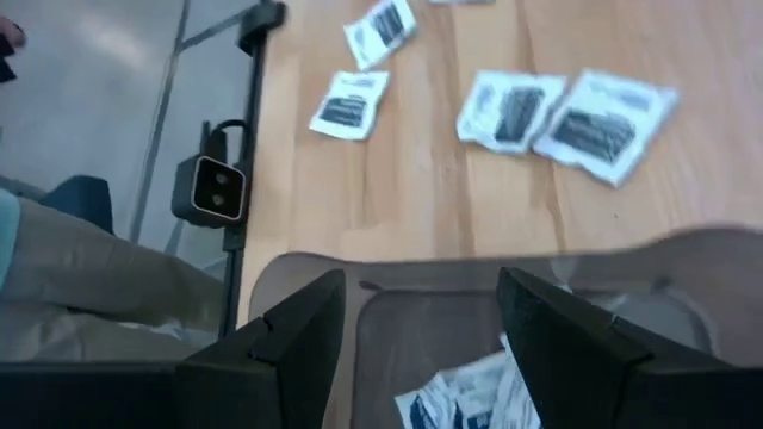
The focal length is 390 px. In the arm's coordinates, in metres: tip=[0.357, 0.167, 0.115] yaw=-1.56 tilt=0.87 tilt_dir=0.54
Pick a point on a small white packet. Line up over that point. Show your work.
Small white packet: at (613, 111)
Going straight down, the gripper lands at: (514, 319)
Offset right in the picture: about 0.064 m
Offset up in the picture: about 0.103 m
Picture right, in the arm's axes = (cos(yaw), sin(yaw)) = (cos(-1.56), sin(-1.56)) = (0.011, -1.000)
Picture up, in the arm's axes = (-sin(yaw), cos(yaw)) = (1.000, 0.011)
Move = offset right * picture right + offset up * picture up = 0.064 * (0.011, -1.000) + 0.103 * (1.000, 0.011) = (0.104, -0.063) m
New position = tip + move = (0.357, 0.167) + (0.104, -0.063) = (0.461, 0.104) m
Length of the move = sqrt(0.104^2 + (-0.063)^2) = 0.122 m
Lined up before the move (within 0.02 m)? 0.122 >= 0.02, so no
